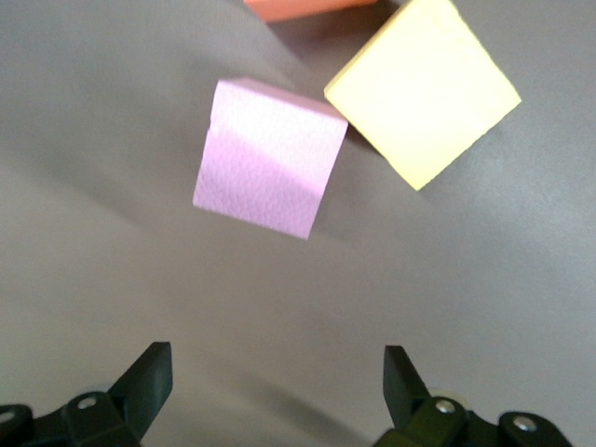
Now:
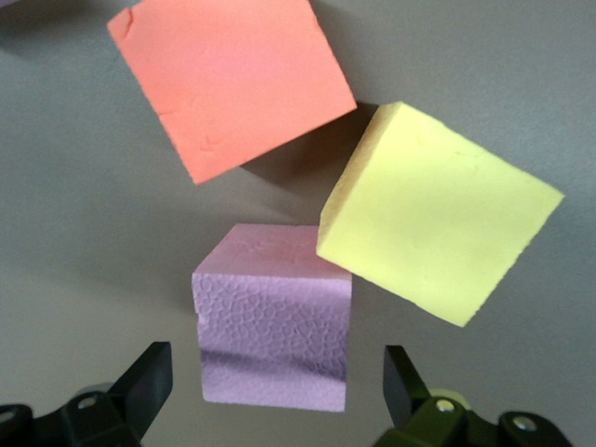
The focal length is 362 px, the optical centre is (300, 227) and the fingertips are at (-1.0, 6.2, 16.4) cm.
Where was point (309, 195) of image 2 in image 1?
[320, 70]
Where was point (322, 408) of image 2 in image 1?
[290, 231]
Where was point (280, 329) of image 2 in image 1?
[278, 152]
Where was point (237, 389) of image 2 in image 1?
[223, 199]
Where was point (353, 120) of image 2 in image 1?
[374, 17]
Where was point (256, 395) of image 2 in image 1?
[238, 207]
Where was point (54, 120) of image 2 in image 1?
out of view
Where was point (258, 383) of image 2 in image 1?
[242, 196]
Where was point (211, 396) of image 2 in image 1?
[199, 201]
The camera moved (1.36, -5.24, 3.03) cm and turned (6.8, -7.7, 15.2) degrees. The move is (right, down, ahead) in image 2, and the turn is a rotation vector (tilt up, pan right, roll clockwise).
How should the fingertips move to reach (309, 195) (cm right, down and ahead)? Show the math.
Same point in image 1: (320, 70)
Lens distortion: small
Without the rotation = (320, 70) rotated by (-6.8, 7.7, -15.2) degrees = (332, 111)
Shift in y = 111 − 195 = -84 px
Pixels from centre = 111 − 227 = -116 px
Depth = (focal length × move down − pixels from centre × move ahead) / shift = (362 × (-5.24) − (-116) × 3.03) / (-84) = (-1896.88 − (-351.48)) / (-84) = -1545.4 / (-84) = 18.4 cm
Right of the camera = (x − centre x) × depth / focal length = (309 − 300) × 18.4 / 362 = 0.5 cm
Down from the camera = (y − centre y) × depth / focal length = (195 − 227) × 18.4 / 362 = -1.6 cm
From the fingertips = (right, down, depth) − fingertips = (0.5, -1.6, 18.4) − (-1.0, 6.2, 16.4) = (1.5, -7.8, 2.0) cm
Between the fingers? no
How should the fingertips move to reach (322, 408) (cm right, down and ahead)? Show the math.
Same point in image 1: (290, 231)
Lens distortion: small
Without the rotation = (290, 231) rotated by (-6.8, 7.7, -15.2) degrees = (346, 270)
Shift in y = 270 − 408 = -138 px
Pixels from centre = 270 − 227 = 43 px
Depth = (focal length × move down − pixels from centre × move ahead) / shift = (362 × (-5.24) − 43 × 3.03) / (-138) = (-1896.88 − 130.29) / (-138) = -2027.17 / (-138) = 14.7 cm
Right of the camera = (x − centre x) × depth / focal length = (322 − 300) × 14.7 / 362 = 0.9 cm
Down from the camera = (y − centre y) × depth / focal length = (408 − 227) × 14.7 / 362 = 7.3 cm
From the fingertips = (right, down, depth) − fingertips = (0.9, 7.3, 14.7) − (-1.0, 6.2, 16.4) = (1.9, 1.1, -1.7) cm
Between the fingers? maybe
